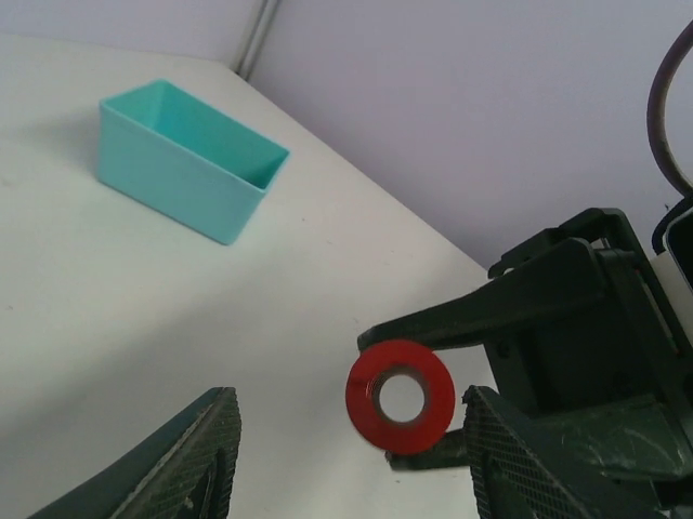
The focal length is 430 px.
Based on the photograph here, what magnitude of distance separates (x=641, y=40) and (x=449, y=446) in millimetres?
641

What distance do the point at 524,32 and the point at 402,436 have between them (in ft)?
2.12

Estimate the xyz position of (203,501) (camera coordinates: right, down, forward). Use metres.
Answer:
(-0.027, 0.045, 0.079)

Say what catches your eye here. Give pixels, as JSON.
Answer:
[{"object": "spring", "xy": [401, 395]}]

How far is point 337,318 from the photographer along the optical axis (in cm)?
38.9

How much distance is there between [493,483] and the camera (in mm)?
80

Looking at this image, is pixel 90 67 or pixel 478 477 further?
pixel 90 67

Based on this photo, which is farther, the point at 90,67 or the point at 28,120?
the point at 90,67

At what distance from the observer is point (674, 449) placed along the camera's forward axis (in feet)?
0.38

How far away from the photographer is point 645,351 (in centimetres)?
12.4

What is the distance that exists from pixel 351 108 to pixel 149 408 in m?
0.60

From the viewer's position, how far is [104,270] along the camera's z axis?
11.61 inches

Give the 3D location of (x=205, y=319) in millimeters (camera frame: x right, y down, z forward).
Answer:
(-102, 40, 309)

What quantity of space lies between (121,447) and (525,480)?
0.726 ft

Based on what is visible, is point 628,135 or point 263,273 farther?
point 628,135

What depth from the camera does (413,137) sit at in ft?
2.28

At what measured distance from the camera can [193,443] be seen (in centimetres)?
7.1

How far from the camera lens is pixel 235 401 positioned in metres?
0.10
